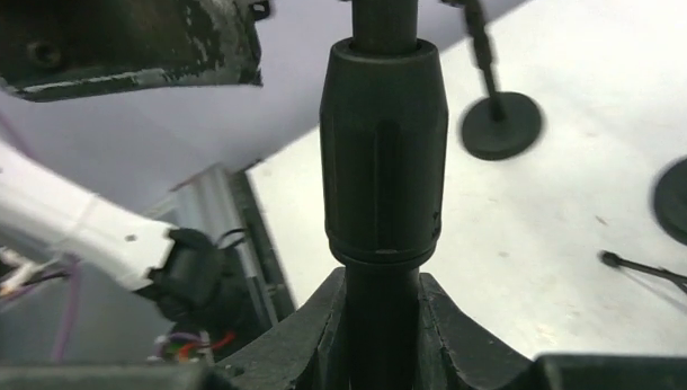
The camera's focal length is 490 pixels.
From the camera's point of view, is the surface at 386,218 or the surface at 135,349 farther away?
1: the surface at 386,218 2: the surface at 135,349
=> 2
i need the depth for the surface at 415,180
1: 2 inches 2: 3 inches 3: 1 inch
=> 2
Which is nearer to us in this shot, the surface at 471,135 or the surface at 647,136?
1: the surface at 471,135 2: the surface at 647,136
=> 2
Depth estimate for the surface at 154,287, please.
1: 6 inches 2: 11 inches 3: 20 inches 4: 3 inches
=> 3
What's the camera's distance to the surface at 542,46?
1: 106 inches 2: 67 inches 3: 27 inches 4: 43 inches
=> 3
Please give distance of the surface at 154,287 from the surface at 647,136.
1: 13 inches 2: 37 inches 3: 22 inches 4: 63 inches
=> 3
